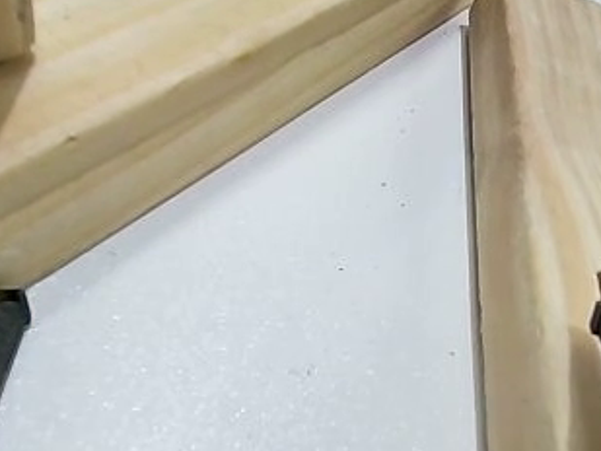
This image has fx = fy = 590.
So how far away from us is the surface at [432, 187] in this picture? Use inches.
It's 5.5 in away.
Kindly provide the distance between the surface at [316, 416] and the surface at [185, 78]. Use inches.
Estimated: 2.4 in.
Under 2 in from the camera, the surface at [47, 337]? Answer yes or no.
no
